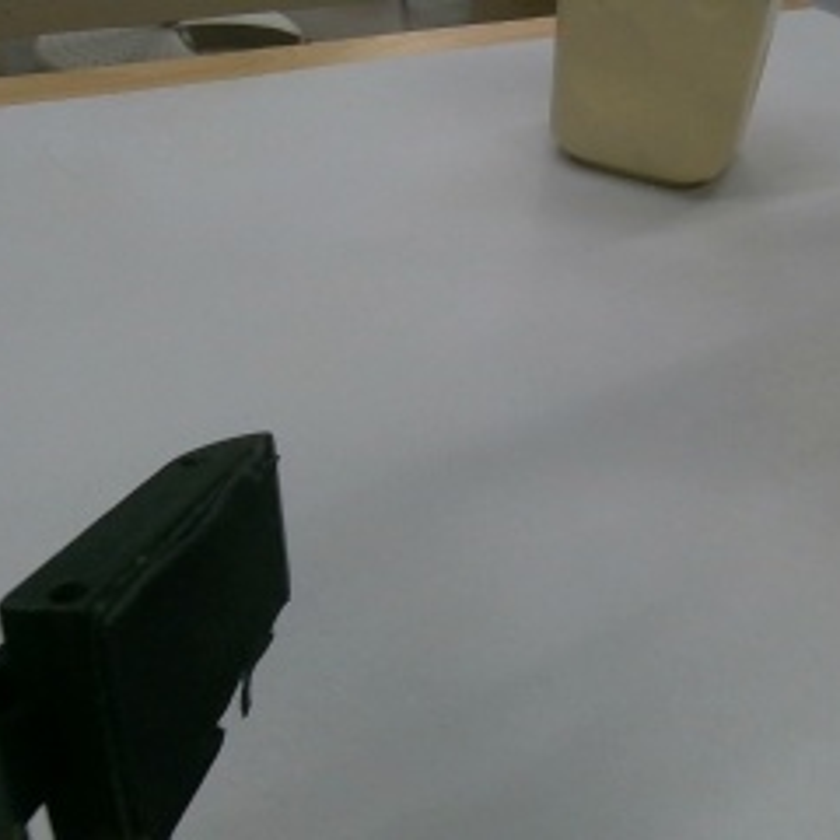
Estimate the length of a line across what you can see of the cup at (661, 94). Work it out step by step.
True size: about 8.2 cm
Edges: (554, 94), (754, 94)
Size in the image = 754 - 554 = 200 px
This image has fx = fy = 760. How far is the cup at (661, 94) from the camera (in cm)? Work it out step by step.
Distance from the camera = focal length * true size / size in the image = 760 * 8.2 / 200 = 31.2 cm
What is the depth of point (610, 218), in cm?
31.6
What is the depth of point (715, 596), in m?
0.189
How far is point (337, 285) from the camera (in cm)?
27.2
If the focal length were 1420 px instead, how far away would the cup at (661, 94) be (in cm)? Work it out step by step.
Distance from the camera = focal length * true size / size in the image = 1420 * 8.2 / 200 = 58.2 cm
